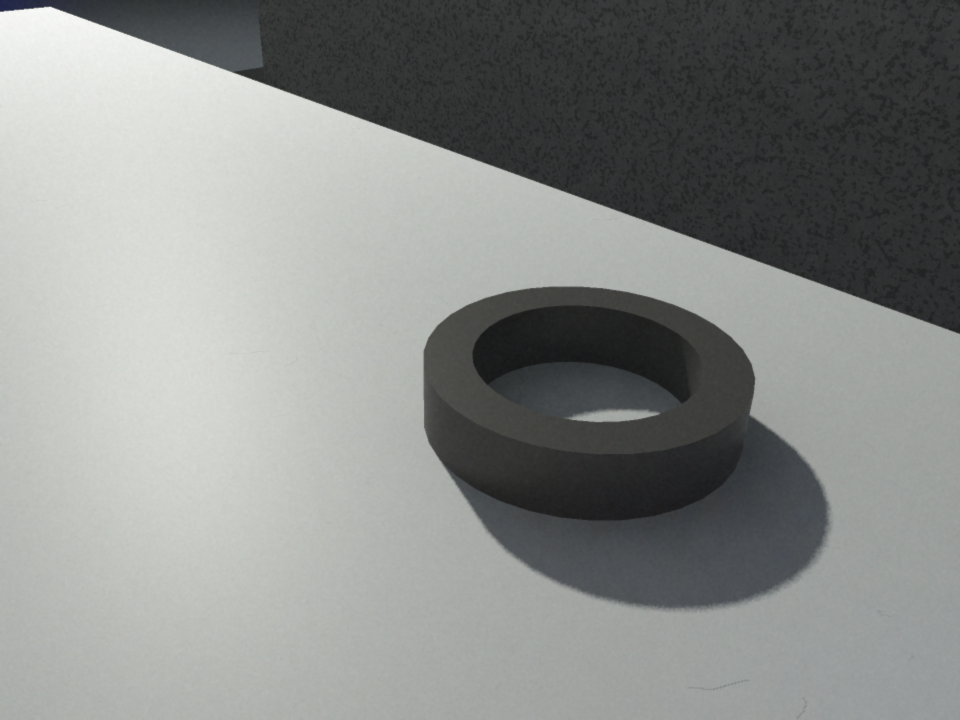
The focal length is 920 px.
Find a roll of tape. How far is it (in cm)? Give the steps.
Position in the image: (577, 451)
Endpoints: (424, 387), (748, 418)
Size in the image = √((748 - 424)² + (418 - 387)²) = 325 px
Physical size ≈ 10.0 cm
Depth = focal length × physical size / size in the image = 920 × 10.0 / 325 = 28.3 cm
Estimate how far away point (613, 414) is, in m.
0.32
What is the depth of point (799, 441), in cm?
30.8
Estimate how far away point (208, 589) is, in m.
0.24
